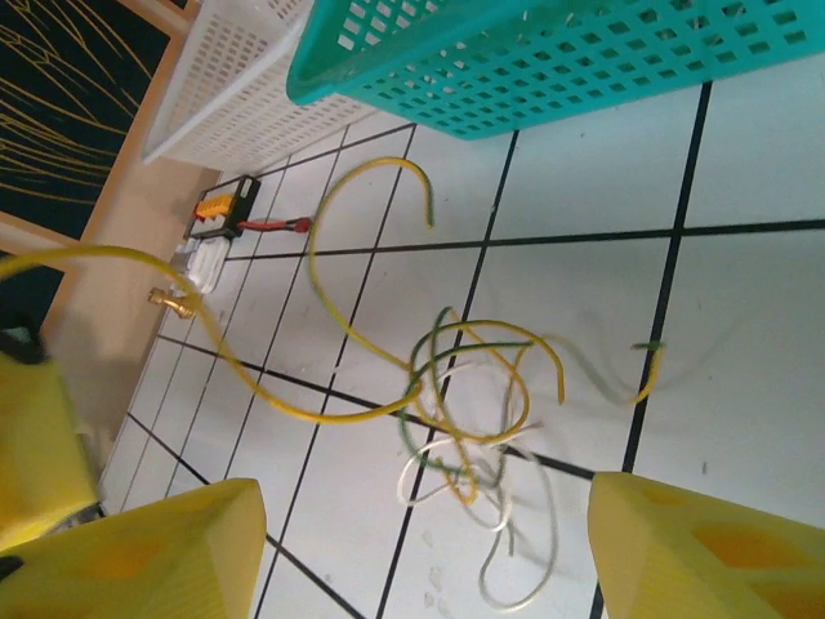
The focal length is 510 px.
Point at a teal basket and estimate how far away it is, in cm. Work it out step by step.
Position in the image: (471, 70)
Opposite edges: (290, 69), (748, 69)
Size in the image = 748 - 290 = 458 px
Real size ~ 21.0 cm
Distance from the camera = focal length * real size / size in the image = 510 * 21.0 / 458 = 23.4 cm
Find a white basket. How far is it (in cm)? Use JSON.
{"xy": [227, 116], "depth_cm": 41.0}
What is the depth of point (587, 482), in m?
0.192
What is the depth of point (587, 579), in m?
0.181
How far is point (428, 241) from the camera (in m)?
0.310
